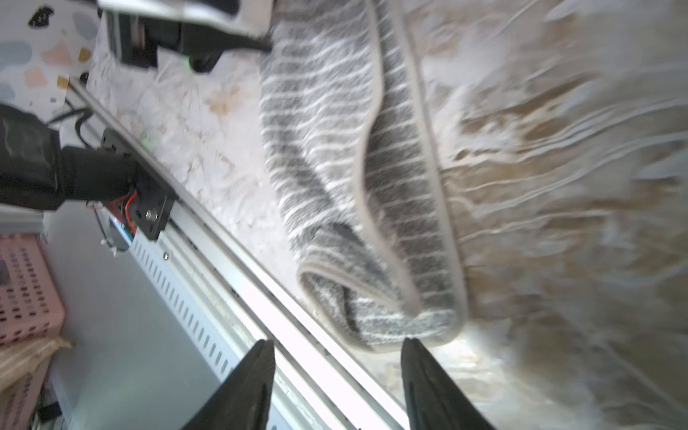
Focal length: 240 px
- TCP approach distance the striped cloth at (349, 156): 11.3 centimeters.
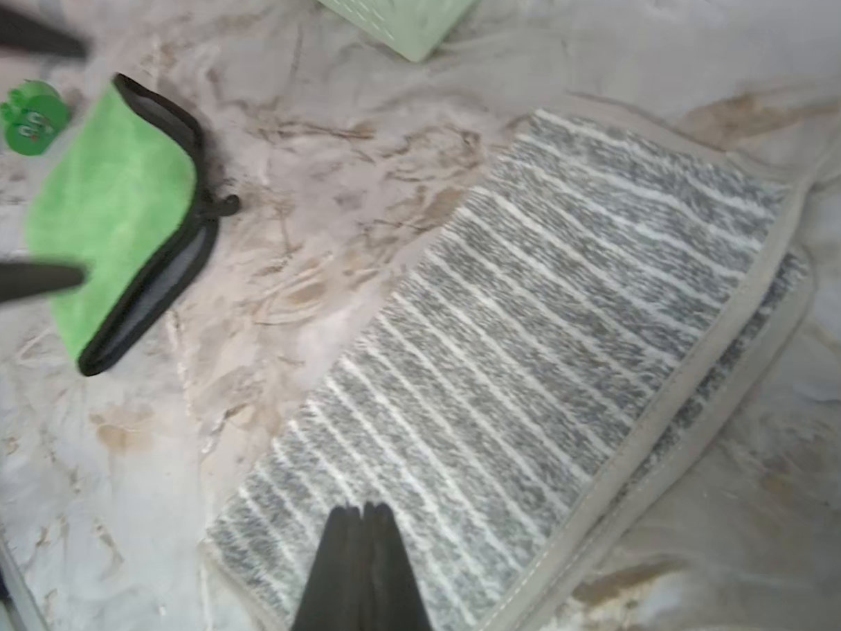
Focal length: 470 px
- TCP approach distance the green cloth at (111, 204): 26.1 centimeters.
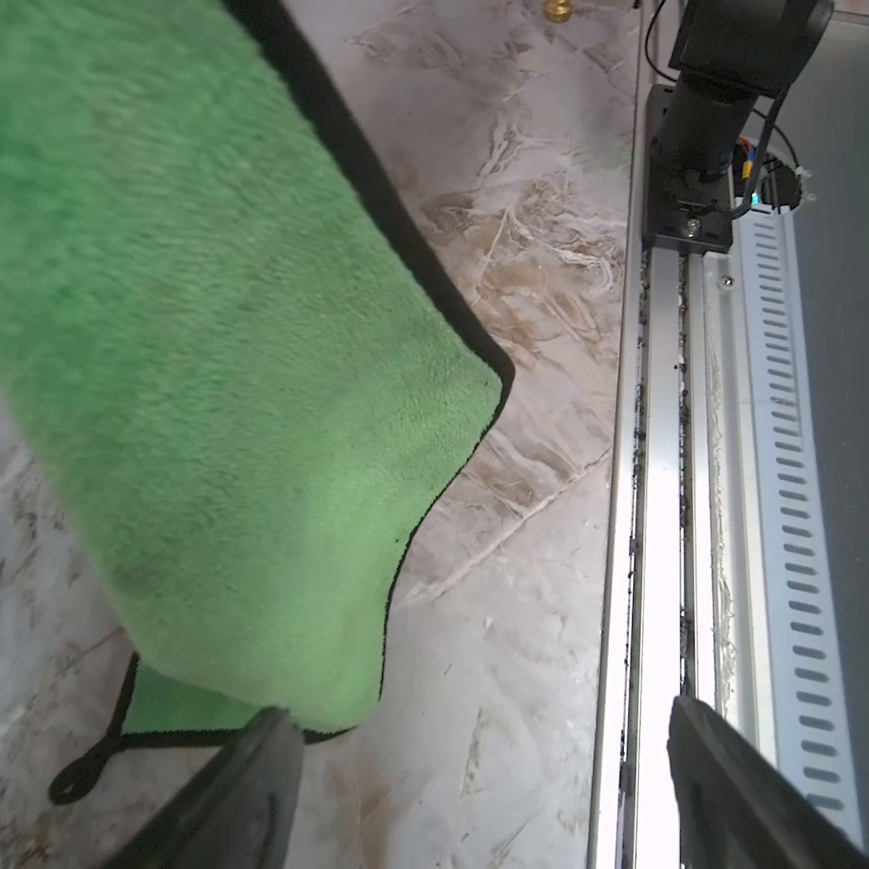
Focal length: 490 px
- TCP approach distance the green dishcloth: 3.4 centimeters.
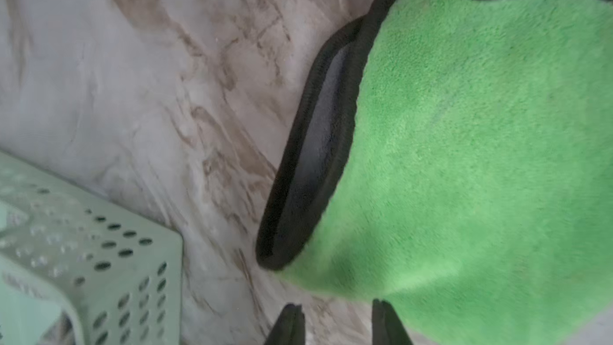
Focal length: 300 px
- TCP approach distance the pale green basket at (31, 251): 7.1 centimeters.
